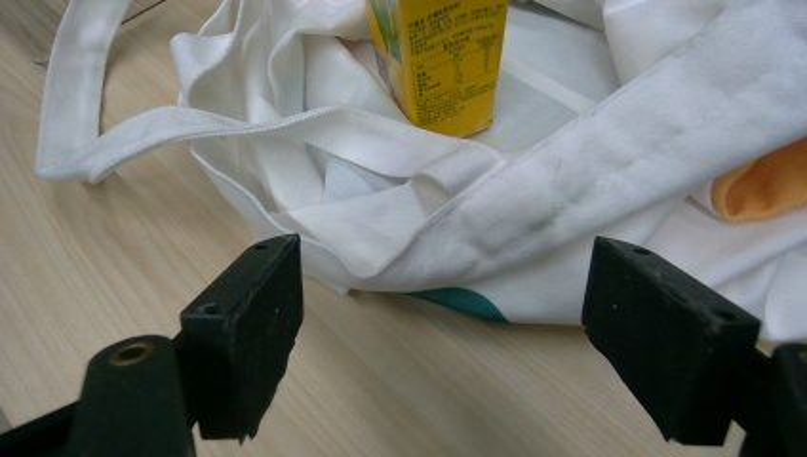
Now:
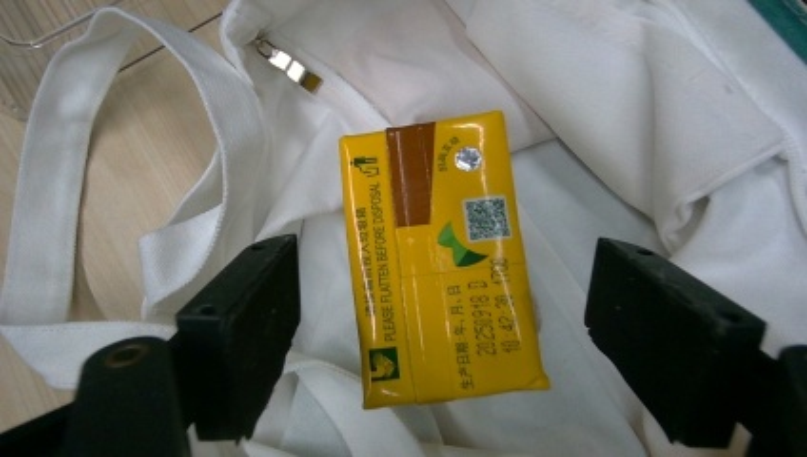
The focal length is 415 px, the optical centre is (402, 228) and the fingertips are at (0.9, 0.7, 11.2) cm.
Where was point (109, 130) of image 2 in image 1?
[121, 62]
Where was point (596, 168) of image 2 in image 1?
out of view
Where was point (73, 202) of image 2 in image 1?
[94, 111]
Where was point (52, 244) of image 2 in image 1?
[77, 137]
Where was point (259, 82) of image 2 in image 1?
out of view
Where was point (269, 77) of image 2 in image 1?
out of view
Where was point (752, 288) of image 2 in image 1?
out of view
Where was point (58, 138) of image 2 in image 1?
[78, 62]
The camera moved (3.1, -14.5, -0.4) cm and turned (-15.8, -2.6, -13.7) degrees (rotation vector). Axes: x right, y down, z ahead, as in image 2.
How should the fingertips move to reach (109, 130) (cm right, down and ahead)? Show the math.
In image 1: (121, 62)
Lens distortion: small
Without the rotation = (121, 62) rotated by (15.8, 2.6, 13.7) degrees = (166, -158)
Parallax in y = -158 - 130 = -288 px
Pixels from centre = -158 - 228 = -386 px
Depth = (focal length * move down - pixels from centre * move ahead) / parallax = (415 * (-14.5) - (-386) * (-0.4)) / (-288) = (-6017.5 - 154.4) / (-288) = -6171.9 / (-288) = 21.4 cm
Right of the camera: about -15.3 cm
Down from the camera: about -5.1 cm
Offset = (right, down, depth) - fingertips = (-15.3, -5.1, 21.4) - (0.9, 0.7, 11.2) = (-16.2, -5.8, 10.2) cm
If I closed now, would that point be between the fingertips? no
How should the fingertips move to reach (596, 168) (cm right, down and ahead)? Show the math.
In image 1: out of view, so can't triangulate
Depth by eye: about 19.3 cm
Right of the camera = (x - centre x) * depth / focal length = (596 - 402) * 19.3 / 415 = 9.0 cm
Down from the camera = (y - centre y) * depth / focal length = (168 - 228) * 19.3 / 415 = -2.8 cm
Offset = (right, down, depth) - fingertips = (9.0, -2.8, 19.3) - (0.9, 0.7, 11.2) = (8.1, -3.5, 8.1) cm
If I closed now, would that point be between the fingertips? no
